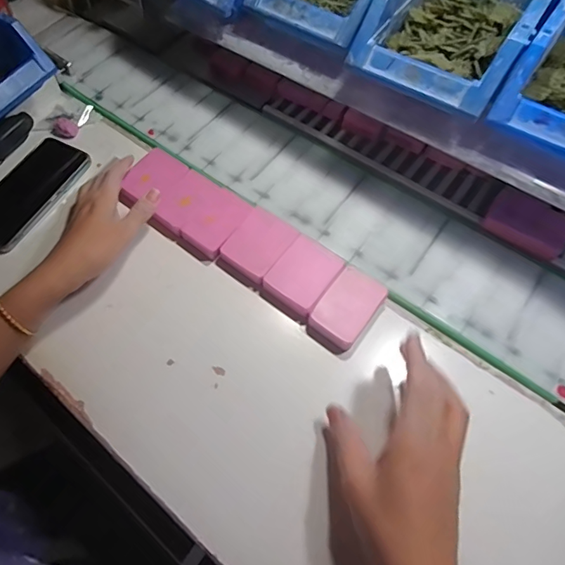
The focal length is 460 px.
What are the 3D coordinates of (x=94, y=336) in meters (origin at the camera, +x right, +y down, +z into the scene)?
(-0.176, 0.050, 0.417)

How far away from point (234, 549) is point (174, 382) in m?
0.130

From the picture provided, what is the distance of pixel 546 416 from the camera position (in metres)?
0.433

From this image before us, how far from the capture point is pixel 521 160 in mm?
410

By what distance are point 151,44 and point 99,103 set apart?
5.36 inches

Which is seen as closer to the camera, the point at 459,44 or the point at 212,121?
the point at 459,44

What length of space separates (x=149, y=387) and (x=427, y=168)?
1.253 ft

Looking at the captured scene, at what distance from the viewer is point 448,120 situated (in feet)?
1.413

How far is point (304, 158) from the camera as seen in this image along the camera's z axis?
1.711 feet

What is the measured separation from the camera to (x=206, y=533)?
1.196 ft

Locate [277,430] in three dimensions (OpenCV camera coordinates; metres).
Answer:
(-0.007, 0.120, 0.402)

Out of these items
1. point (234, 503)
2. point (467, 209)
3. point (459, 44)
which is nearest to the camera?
point (234, 503)

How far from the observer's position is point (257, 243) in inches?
17.88

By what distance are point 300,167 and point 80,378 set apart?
31.7 centimetres

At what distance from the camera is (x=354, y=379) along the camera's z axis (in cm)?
42.4

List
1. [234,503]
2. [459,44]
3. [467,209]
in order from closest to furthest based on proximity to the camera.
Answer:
[234,503]
[459,44]
[467,209]

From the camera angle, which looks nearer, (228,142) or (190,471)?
(190,471)

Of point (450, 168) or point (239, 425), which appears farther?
point (450, 168)

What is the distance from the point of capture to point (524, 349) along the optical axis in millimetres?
443

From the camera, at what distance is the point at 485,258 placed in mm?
482

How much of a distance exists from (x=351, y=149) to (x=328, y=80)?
0.111m

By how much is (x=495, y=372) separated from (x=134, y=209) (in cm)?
35.9

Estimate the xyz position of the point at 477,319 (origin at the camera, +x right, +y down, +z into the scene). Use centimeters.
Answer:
(17.1, 2.9, 45.1)
